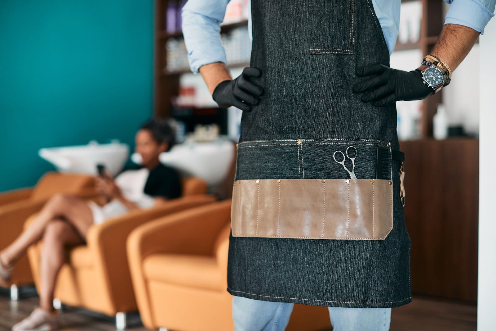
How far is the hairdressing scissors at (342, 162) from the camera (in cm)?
92.8
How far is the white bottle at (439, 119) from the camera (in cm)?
289.3
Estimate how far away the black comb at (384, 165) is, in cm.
93.5
